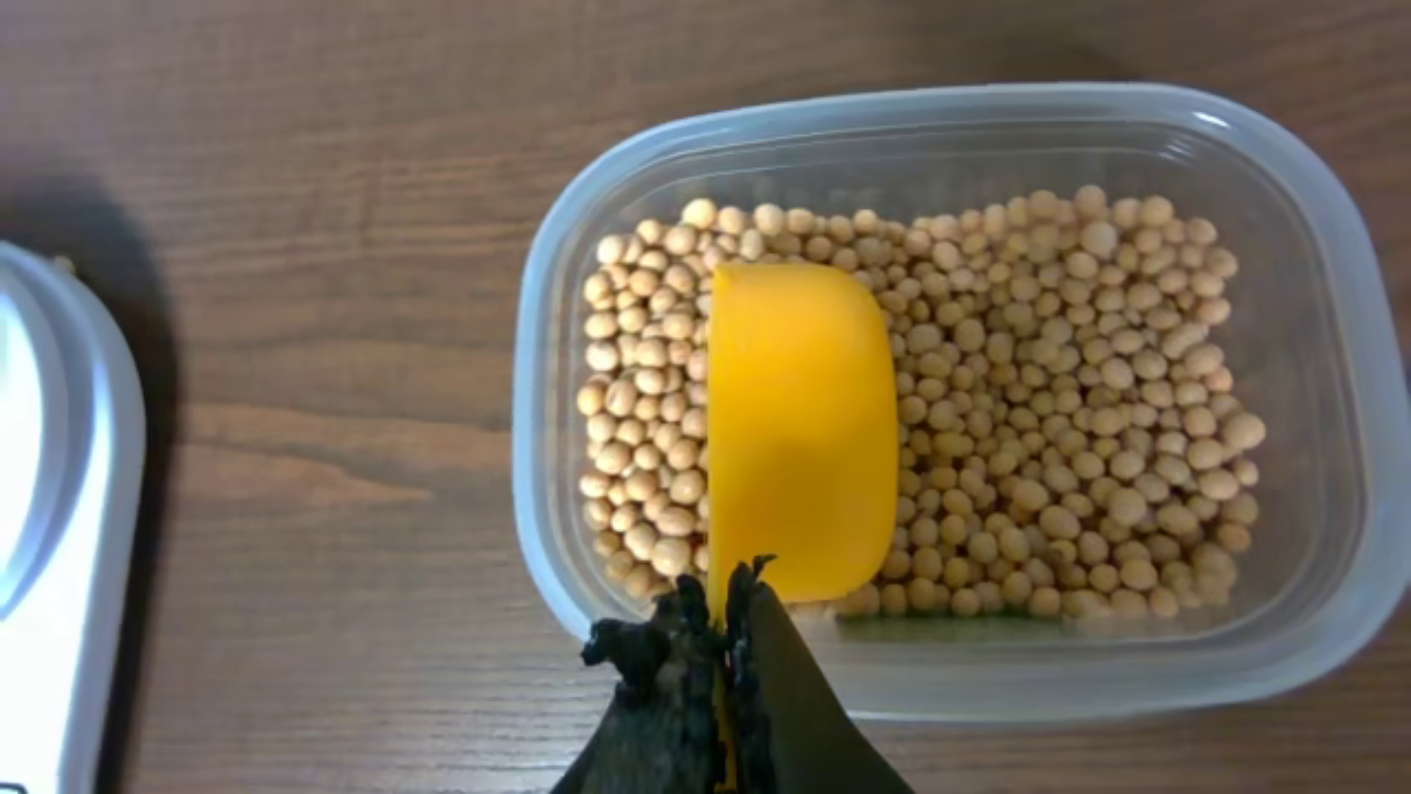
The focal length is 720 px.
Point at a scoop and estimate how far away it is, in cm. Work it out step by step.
Location: (801, 428)
Endpoints: (802, 265), (802, 601)
Size in the image = 601 - 265 = 336 px
Physical size ≈ 5.6 cm
Depth = focal length * physical size / size in the image = 720 * 5.6 / 336 = 12.0 cm
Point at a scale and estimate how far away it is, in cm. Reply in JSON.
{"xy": [71, 395], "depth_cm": 20.6}
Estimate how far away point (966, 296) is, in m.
0.165
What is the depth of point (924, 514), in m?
0.155
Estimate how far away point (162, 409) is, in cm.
23.5
